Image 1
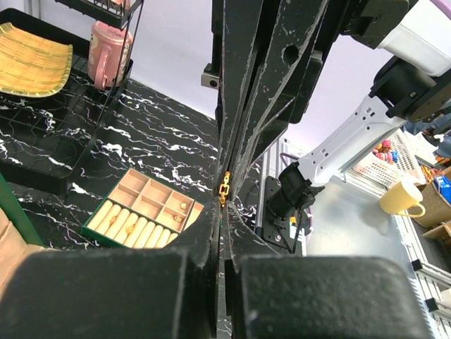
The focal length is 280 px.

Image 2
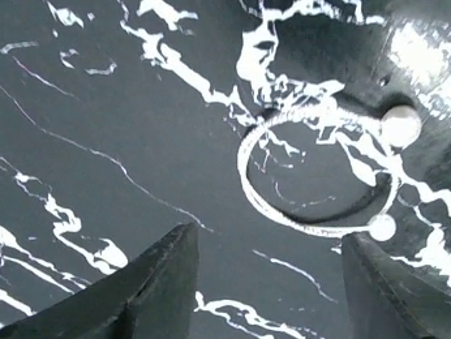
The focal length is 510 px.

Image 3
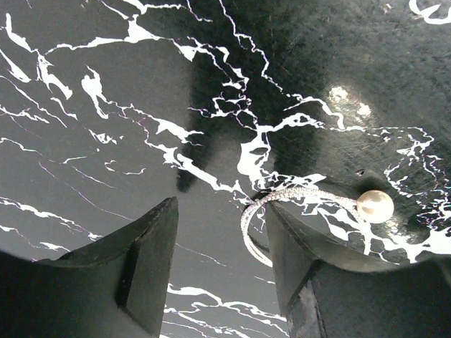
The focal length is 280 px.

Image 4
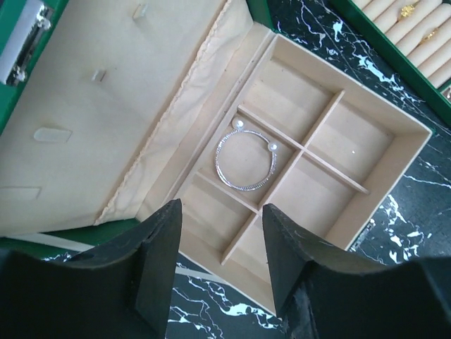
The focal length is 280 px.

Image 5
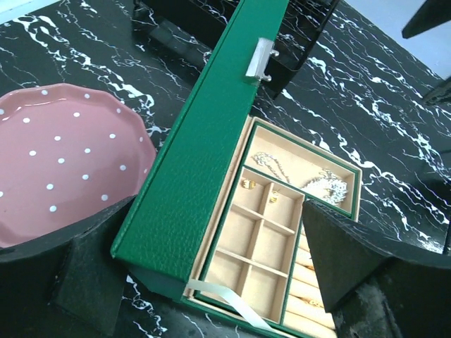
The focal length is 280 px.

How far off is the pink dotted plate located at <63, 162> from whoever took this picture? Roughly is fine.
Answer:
I'd estimate 30 cm.
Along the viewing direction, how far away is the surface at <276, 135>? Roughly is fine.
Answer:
Its depth is about 35 cm.
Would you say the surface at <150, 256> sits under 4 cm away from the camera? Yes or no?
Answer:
no
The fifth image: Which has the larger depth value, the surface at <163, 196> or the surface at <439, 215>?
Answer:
The surface at <439, 215> is the more distant one.
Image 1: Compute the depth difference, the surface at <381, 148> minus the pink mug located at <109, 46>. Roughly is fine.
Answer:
It's 50 cm farther away.
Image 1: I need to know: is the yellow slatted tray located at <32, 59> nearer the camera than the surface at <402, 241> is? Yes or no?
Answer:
yes
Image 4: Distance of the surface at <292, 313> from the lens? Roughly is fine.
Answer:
It's roughly 8 cm from the lens.
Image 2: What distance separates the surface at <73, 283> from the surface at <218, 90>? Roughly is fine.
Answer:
About 15 cm, straight-line.
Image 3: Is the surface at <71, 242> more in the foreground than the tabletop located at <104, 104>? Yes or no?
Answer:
no
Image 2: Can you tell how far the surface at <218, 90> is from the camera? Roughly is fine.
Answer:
Approximately 21 cm.
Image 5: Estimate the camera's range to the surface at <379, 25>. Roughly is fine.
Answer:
Somewhere near 67 cm.
